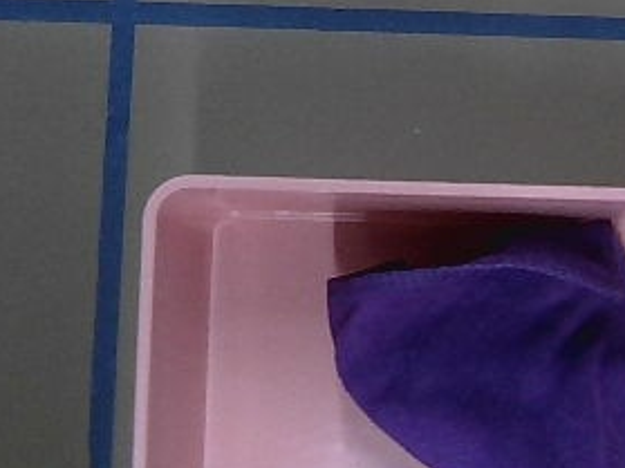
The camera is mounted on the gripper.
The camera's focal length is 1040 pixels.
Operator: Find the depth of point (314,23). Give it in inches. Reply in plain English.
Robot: Along the camera's viewing axis, point (314,23) is 17 inches out.
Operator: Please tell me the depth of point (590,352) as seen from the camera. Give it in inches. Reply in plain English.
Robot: In this image, the depth of point (590,352) is roughly 16 inches.
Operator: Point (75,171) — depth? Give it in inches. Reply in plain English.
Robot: From the viewpoint of this photo, point (75,171) is 18 inches away.
